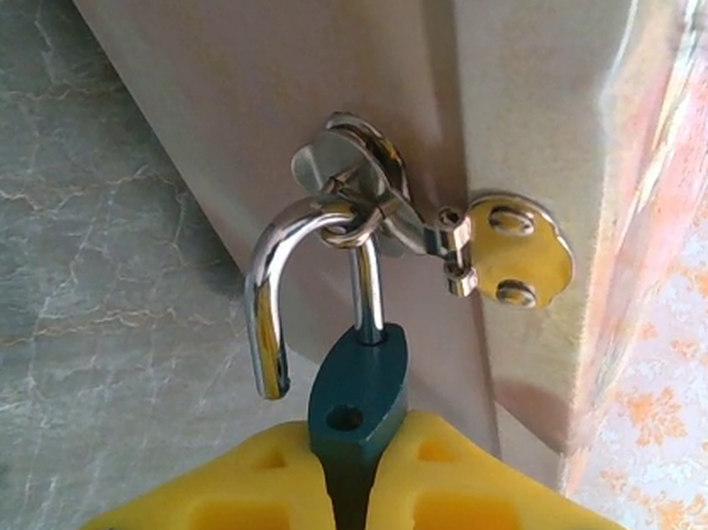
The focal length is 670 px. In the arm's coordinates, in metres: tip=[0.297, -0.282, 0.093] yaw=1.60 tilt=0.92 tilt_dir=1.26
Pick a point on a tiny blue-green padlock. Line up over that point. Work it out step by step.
Tiny blue-green padlock: pixel (359, 390)
Going straight down, the gripper lands at: (35, 225)
Error right in the picture: about 0.001 m
Error up in the picture: about 0.017 m (measured parallel to the ground, though from here the point appears below the landing spot)
Picture right, in the arm's axes = (cos(yaw), sin(yaw)) = (cos(1.60), sin(1.60)) = (-0.029, 1.000)
Picture up, in the arm's axes = (-sin(yaw), cos(yaw)) = (-1.000, -0.029)
Move = error right * picture right + error up * picture up = 0.001 * (-0.029, 1.000) + 0.017 * (-1.000, -0.029) = (-0.017, 0.001) m
Target = tip + move = (0.297, -0.282) + (-0.017, 0.001) = (0.280, -0.281) m
Distance to move = sqrt((-0.017)^2 + 0.001^2) = 0.017 m
Lined up already (within 0.02 m)? 0.017 < 0.02, so yes
